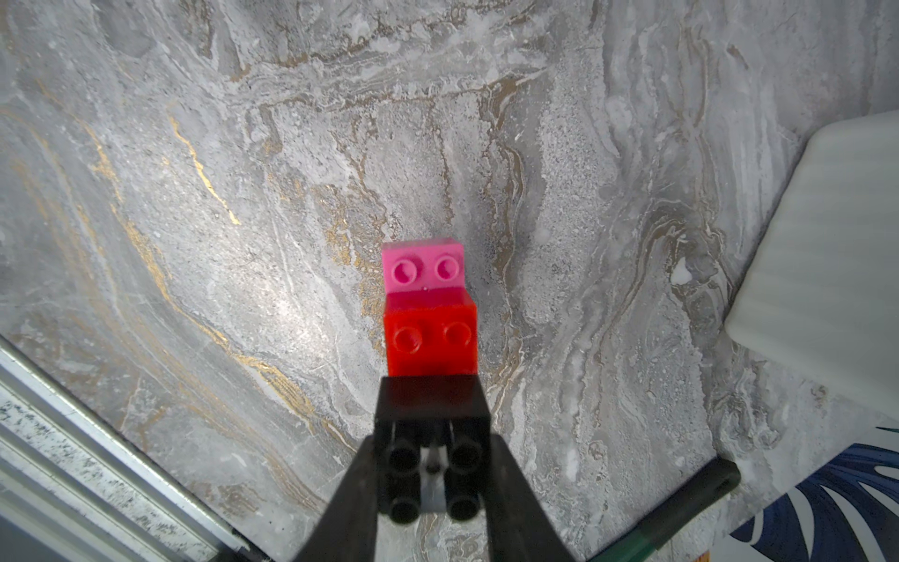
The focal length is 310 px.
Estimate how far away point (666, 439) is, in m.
0.305
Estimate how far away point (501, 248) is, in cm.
23.0
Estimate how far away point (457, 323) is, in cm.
9.9
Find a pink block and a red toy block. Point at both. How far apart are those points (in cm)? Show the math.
Pink block: pixel (423, 264), depth ≈ 11.0 cm
Red toy block: pixel (429, 319), depth ≈ 9.8 cm
Gap across the image ≈ 1.6 cm
Depth gap = 11.0 - 9.8 = 1.2 cm
Distance = √(gap across the image² + depth gap²) = √(1.6² + 1.2²) = 2.0 cm
